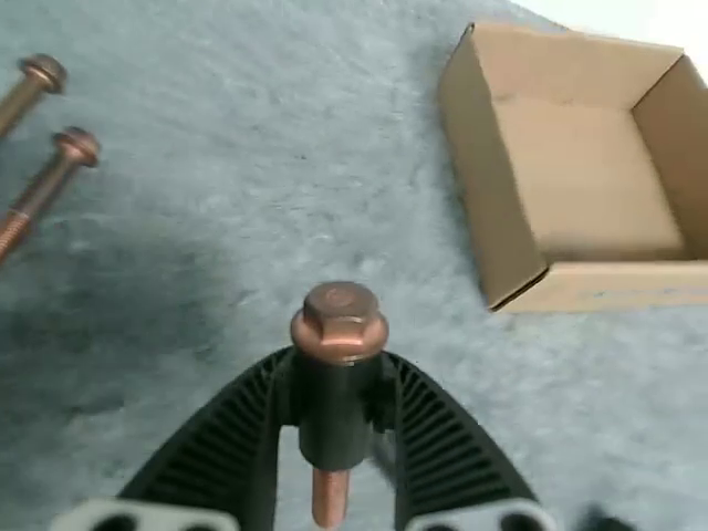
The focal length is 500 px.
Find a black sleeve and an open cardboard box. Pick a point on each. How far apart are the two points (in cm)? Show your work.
Black sleeve: pixel (334, 425), depth ≈ 11.2 cm
Open cardboard box: pixel (575, 166), depth ≈ 31.9 cm
Difference across the image ≈ 17.2 cm
Depth difference = 31.9 − 11.2 = 20.7 cm
Total distance = √(difference across the image² + depth difference²) = √(17.2² + 20.7²) = 26.9 cm
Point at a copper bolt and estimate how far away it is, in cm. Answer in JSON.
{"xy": [340, 321], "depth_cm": 10.0}
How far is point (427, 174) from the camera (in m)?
0.28
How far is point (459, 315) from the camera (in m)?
0.25
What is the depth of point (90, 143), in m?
0.23
